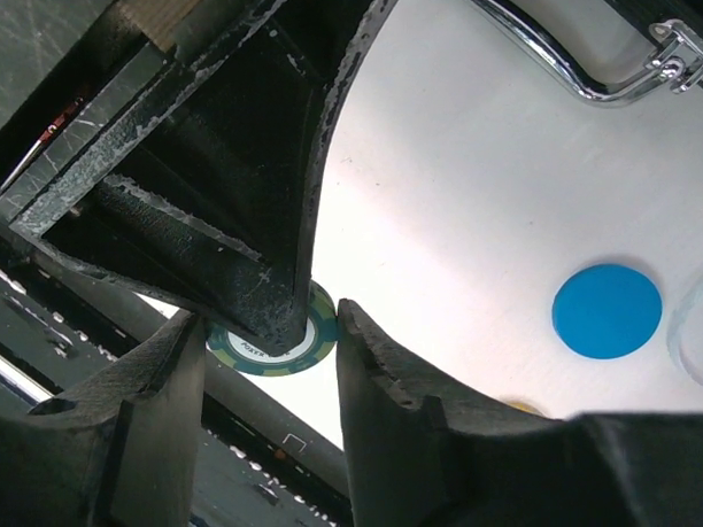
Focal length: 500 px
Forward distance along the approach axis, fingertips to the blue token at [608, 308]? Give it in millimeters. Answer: ~53 millimeters.
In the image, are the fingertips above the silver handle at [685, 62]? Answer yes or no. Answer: No.
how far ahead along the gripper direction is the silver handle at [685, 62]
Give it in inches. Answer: ~3.8 inches.
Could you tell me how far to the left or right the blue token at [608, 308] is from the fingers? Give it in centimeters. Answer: Right 16.9 centimeters.
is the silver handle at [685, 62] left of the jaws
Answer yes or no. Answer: No.
